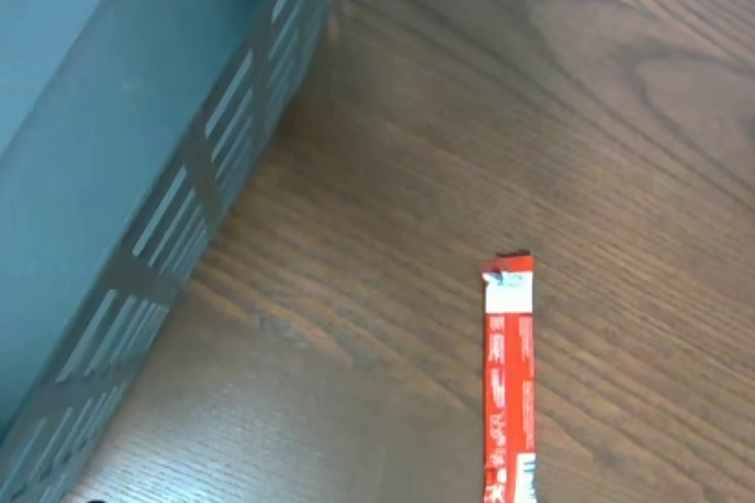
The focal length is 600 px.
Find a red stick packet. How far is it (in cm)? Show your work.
Location: (511, 500)
Edge pixels: (485, 389), (533, 388)
Span in the image = √((533 − 485)² + (389 − 388)²) = 48 px
Physical span ≈ 2.8 cm
Depth = focal length × physical span ÷ span in the image = 600 × 2.8 ÷ 48 = 35.0 cm
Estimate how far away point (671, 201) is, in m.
0.389
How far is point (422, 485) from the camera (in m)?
0.351
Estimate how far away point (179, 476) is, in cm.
32.8
